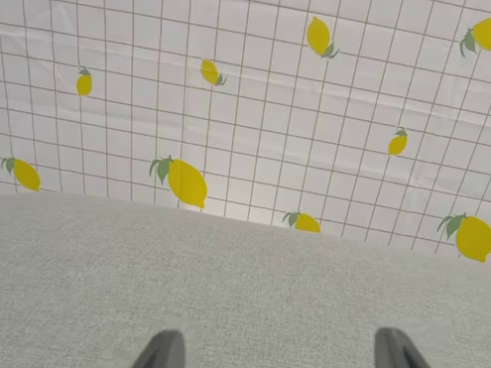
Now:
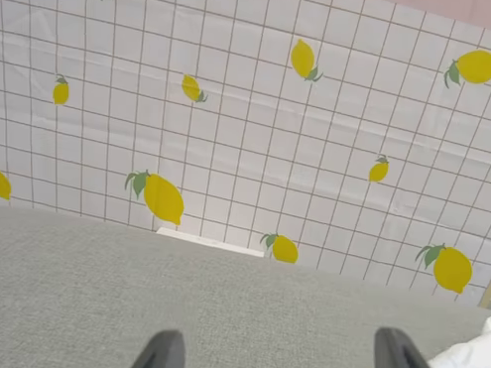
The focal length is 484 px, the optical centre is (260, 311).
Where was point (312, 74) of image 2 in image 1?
[329, 51]
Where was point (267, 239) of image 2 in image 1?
[289, 218]
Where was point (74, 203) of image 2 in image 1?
[101, 192]
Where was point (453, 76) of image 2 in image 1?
[469, 45]
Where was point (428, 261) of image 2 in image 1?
[449, 231]
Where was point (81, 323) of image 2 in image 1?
[140, 289]
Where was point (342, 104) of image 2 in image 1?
[359, 79]
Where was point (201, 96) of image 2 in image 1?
[220, 80]
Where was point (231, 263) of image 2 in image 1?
[266, 233]
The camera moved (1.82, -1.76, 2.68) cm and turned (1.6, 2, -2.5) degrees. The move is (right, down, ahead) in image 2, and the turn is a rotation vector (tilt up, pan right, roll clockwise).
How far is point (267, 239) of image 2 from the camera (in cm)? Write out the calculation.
In image 1: (289, 218)
Lens distortion: small
With the camera's turn undone = (289, 218) rotated by (-1.6, -2, 2.5) degrees = (276, 233)
Shift in x = 276 - 267 = 9 px, too small to triangulate
Depth by eye ≈ 96.9 cm
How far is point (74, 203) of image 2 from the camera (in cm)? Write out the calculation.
In image 1: (101, 192)
Lens distortion: small
With the camera's turn undone = (101, 192) rotated by (-1.6, -2, 2.5) degrees = (88, 198)
Shift in x = 88 - 74 = 14 px
Pixels from centre = 88 - 260 = -172 px
Depth = (focal length × move right - pixels from centre × move ahead) / shift = (484 × 1.82 - (-172) × 2.68) / 14 = (880.88 - (-460.96)) / 14 = 1341.84 / 14 = 95.8 cm
